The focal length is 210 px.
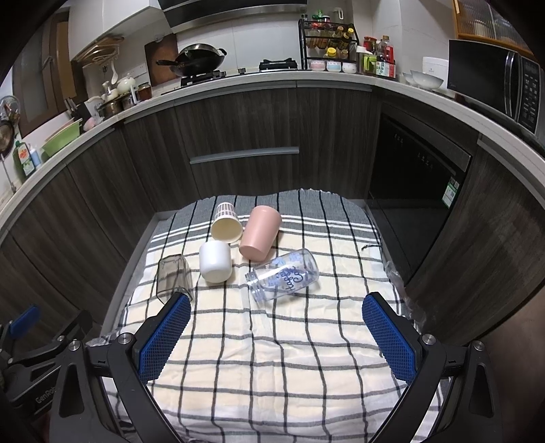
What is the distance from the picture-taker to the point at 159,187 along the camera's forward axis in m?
1.140

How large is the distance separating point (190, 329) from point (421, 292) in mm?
743

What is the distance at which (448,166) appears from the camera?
0.424 metres

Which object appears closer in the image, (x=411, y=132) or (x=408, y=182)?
(x=411, y=132)

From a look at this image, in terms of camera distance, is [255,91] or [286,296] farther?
[255,91]

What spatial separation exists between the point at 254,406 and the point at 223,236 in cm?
36.2

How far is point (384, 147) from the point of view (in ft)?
2.723

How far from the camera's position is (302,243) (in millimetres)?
473

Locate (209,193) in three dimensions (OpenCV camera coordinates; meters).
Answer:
(-0.393, -0.245, 1.183)

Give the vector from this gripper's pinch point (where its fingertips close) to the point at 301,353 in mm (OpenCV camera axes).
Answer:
(40, 156, 170)

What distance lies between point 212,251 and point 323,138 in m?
0.830

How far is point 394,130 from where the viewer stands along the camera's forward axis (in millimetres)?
700

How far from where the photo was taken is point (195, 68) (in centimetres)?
82.5

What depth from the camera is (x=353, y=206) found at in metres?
0.549

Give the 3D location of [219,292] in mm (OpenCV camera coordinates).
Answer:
(-112, 116, 397)

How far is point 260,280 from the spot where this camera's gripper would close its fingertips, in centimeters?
22.1

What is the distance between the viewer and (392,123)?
0.702m

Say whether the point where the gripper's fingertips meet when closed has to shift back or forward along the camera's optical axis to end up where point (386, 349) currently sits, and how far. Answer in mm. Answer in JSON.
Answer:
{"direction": "back", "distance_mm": 54}

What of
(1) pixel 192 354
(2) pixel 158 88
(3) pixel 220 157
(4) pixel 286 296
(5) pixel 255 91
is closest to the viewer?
(1) pixel 192 354

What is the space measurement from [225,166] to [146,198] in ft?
1.958

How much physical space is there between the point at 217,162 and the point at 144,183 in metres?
0.528

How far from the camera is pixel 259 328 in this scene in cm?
33.9

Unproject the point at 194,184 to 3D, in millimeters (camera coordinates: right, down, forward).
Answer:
(-477, -290, 1141)

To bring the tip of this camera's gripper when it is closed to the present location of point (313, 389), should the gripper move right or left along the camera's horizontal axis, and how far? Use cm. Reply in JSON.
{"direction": "right", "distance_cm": 5.6}

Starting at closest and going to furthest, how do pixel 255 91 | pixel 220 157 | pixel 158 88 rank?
pixel 255 91 < pixel 220 157 < pixel 158 88

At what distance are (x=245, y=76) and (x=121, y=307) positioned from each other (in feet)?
4.276

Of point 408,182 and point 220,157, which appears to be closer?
point 408,182
